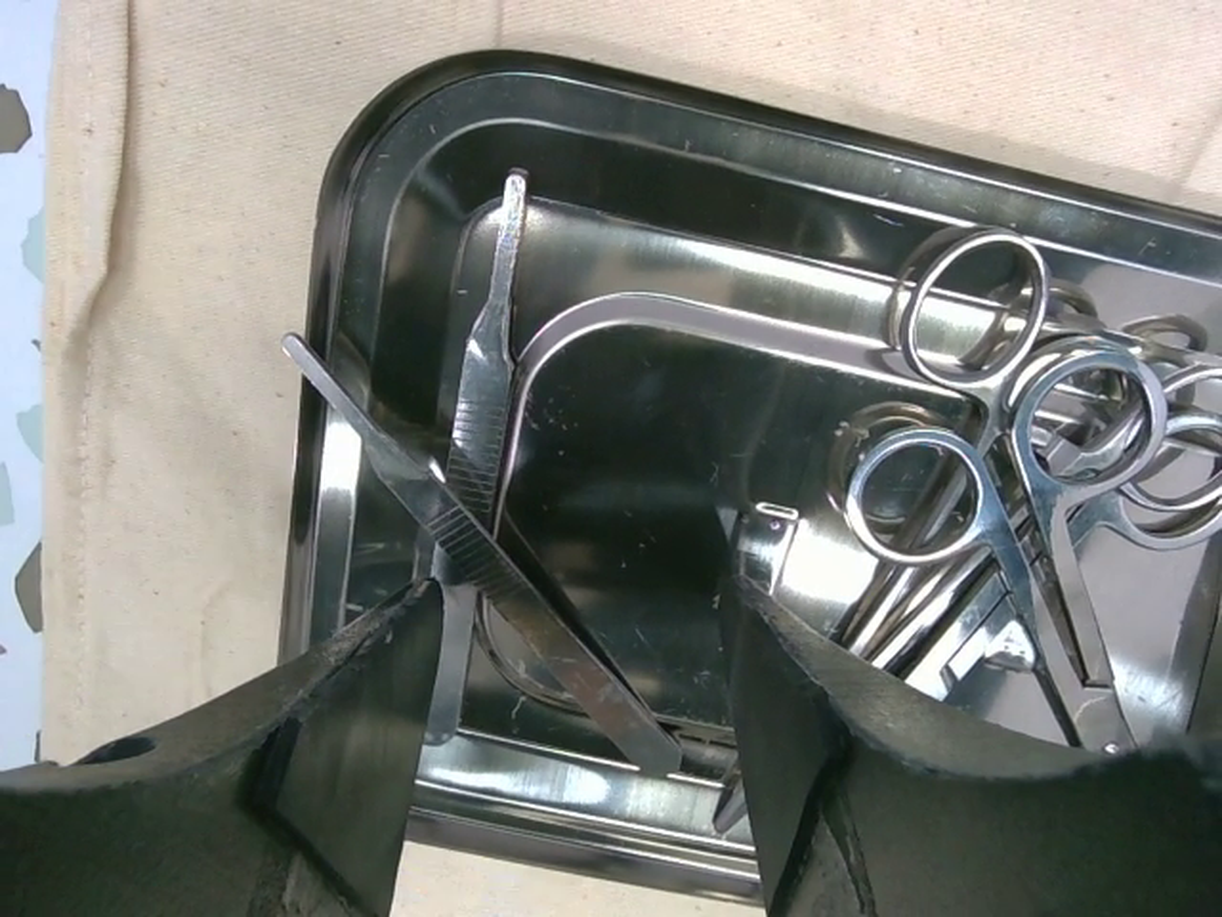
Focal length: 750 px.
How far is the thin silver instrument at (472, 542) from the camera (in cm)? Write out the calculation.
Physical size ≈ 12.5 cm
Edges: (287, 335), (673, 768)
Size in the image = √((673 - 287)² + (768 - 335)²) = 580 px
Distance from the camera = focal length · physical size / size in the image = 750 · 12.5 / 580 = 16.2 cm
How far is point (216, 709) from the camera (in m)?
0.09
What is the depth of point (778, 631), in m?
0.11
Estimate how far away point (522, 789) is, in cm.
17.6
